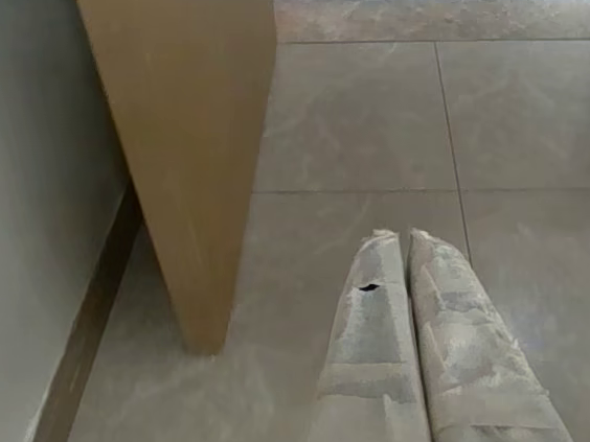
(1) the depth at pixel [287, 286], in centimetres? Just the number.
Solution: 114.7
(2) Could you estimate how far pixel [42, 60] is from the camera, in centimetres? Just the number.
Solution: 96.5
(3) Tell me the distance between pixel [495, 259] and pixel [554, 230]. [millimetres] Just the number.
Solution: 142
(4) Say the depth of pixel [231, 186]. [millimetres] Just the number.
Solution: 1141
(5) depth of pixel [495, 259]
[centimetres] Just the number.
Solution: 115.9
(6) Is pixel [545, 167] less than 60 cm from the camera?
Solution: no
